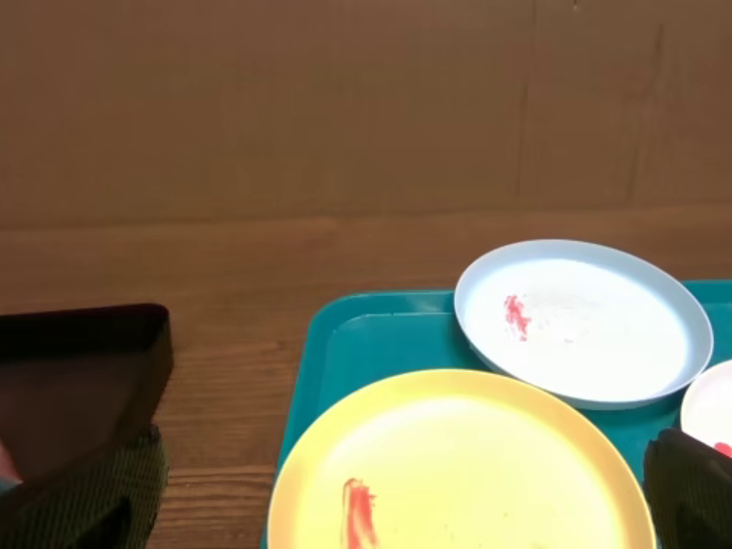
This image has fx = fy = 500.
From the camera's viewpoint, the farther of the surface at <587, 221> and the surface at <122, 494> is the surface at <587, 221>.
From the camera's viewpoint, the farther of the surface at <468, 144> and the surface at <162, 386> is the surface at <468, 144>.
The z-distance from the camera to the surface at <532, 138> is 579 millimeters.
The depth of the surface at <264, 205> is 634 millimeters.
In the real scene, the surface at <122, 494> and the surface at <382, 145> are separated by 547 millimeters, point to point.
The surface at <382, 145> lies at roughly 593 millimeters from the camera.
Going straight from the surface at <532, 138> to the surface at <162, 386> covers 473 millimeters.
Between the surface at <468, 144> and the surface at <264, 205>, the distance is 264 millimeters.
